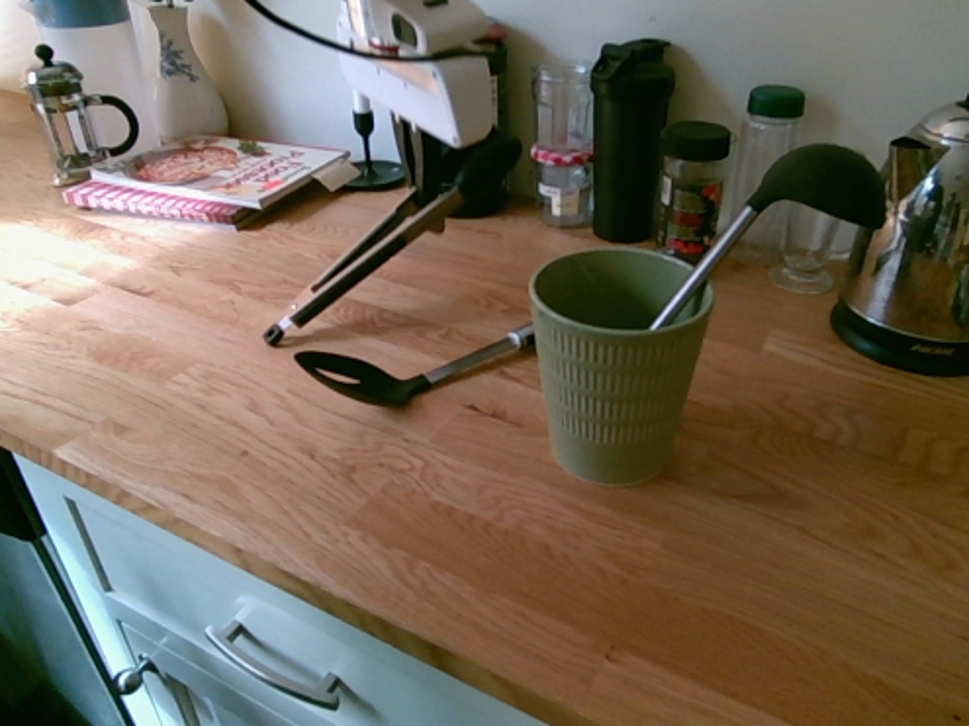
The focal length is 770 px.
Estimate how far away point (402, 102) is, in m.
0.683
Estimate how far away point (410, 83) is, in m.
0.662
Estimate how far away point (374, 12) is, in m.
0.613
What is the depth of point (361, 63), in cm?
71.8
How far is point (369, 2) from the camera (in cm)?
61.2
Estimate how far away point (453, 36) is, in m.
0.600
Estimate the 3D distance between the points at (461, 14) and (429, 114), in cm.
8.4
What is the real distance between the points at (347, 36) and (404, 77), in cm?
9.4
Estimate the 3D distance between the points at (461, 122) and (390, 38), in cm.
8.6
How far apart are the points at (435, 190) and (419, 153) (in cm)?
5.0
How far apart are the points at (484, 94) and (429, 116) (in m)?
0.055
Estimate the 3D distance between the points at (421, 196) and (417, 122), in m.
0.089
